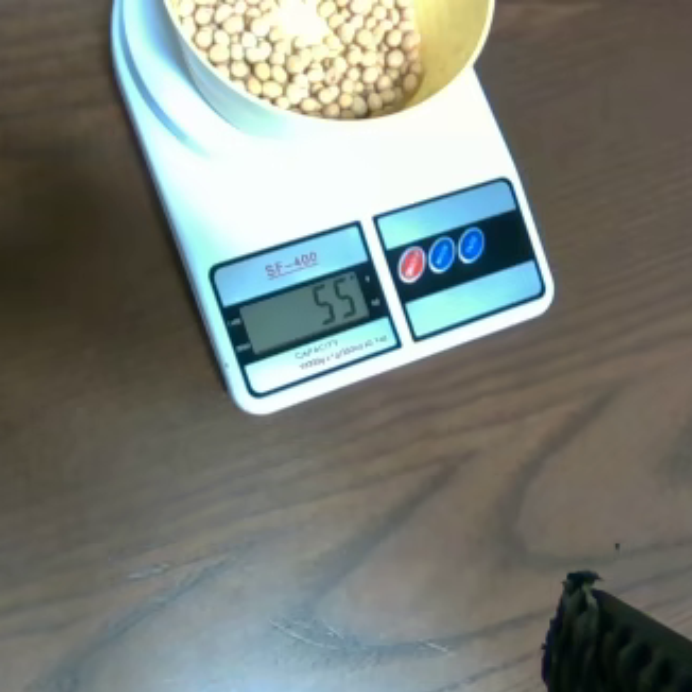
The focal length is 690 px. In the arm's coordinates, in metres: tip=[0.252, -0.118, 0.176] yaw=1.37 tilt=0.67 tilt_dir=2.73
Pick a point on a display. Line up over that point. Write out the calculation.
Display: at (321, 306)
Spot straight below the gripper: (172, 558)
Offset right in the image: about 0.055 m
Offset up in the image: about 0.099 m
Image right, in the arm's axes = (cos(yaw), sin(yaw)) = (cos(1.37), sin(1.37)) = (0.199, 0.980)
Image up, in the arm's axes = (-sin(yaw), cos(yaw)) = (-0.980, 0.199)
Move = offset right * image right + offset up * image up = 0.055 * (0.199, 0.980) + 0.099 * (-0.980, 0.199) = (-0.086, 0.074) m
New position = tip + move = (0.252, -0.118) + (-0.086, 0.074) = (0.166, -0.044) m
Distance to move = sqrt((-0.086)^2 + 0.074^2) = 0.113 m
Lined up to begin with (within 0.02 m)? 0.113 >= 0.02, so no
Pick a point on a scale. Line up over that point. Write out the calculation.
Scale: at (364, 257)
Spot straight below the gripper: (172, 558)
Offset right in the image: about 0.073 m
Offset up in the image: about 0.121 m
Image right, in the arm's axes = (cos(yaw), sin(yaw)) = (cos(1.37), sin(1.37)) = (0.199, 0.980)
Image up, in the arm's axes = (-sin(yaw), cos(yaw)) = (-0.980, 0.199)
Move = offset right * image right + offset up * image up = 0.073 * (0.199, 0.980) + 0.121 * (-0.980, 0.199) = (-0.104, 0.096) m
New position = tip + move = (0.252, -0.118) + (-0.104, 0.096) = (0.148, -0.022) m
Distance to move = sqrt((-0.104)^2 + 0.096^2) = 0.142 m
Lined up to begin with (within 0.02 m)? 0.142 >= 0.02, so no
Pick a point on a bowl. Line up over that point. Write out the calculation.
Bowl: at (448, 64)
Spot straight below the gripper: (172, 558)
Offset right in the image: about 0.089 m
Offset up in the image: about 0.174 m
Image right, in the arm's axes = (cos(yaw), sin(yaw)) = (cos(1.37), sin(1.37)) = (0.199, 0.980)
Image up, in the arm's axes = (-sin(yaw), cos(yaw)) = (-0.980, 0.199)
Move = offset right * image right + offset up * image up = 0.089 * (0.199, 0.980) + 0.174 * (-0.980, 0.199) = (-0.153, 0.122) m
New position = tip + move = (0.252, -0.118) + (-0.153, 0.122) = (0.099, 0.004) m
Distance to move = sqrt((-0.153)^2 + 0.122^2) = 0.196 m
Lined up to begin with (within 0.02 m)? 0.196 >= 0.02, so no
